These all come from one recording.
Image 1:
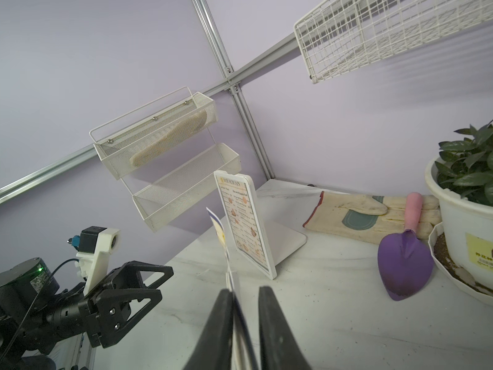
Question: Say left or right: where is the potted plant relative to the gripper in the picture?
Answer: Right.

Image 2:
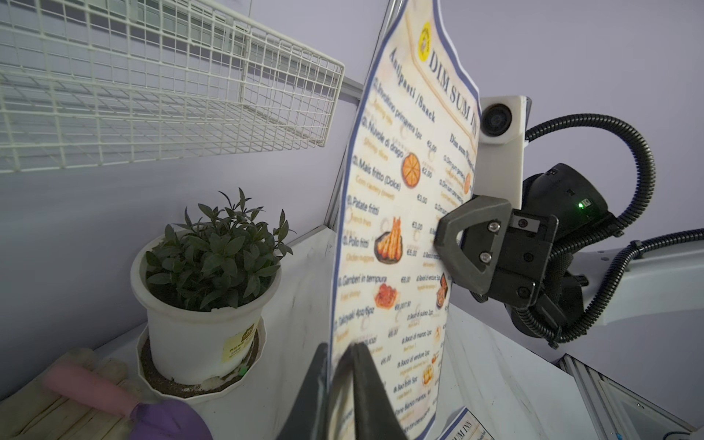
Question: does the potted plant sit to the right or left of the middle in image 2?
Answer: Left.

